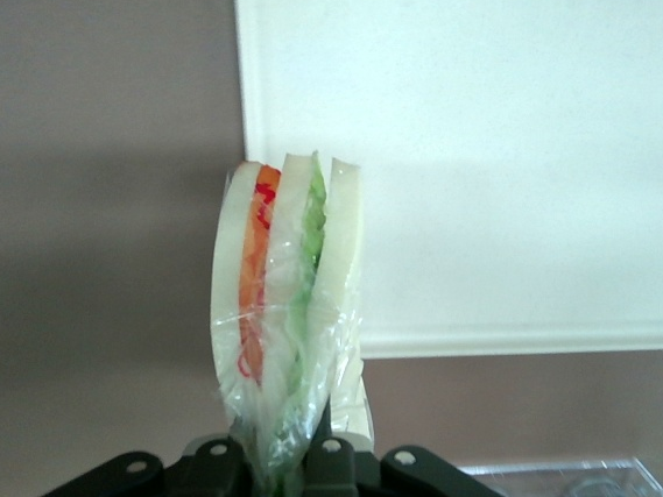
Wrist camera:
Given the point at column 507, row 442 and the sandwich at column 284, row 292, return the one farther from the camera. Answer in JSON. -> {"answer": "point at column 507, row 442"}
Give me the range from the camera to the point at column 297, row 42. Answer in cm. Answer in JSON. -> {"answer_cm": 27}
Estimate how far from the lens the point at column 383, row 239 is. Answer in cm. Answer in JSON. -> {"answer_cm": 31}
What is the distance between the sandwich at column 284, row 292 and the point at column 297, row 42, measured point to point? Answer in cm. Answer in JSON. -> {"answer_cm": 19}
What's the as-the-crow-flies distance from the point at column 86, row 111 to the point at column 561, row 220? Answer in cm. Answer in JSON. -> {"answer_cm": 31}
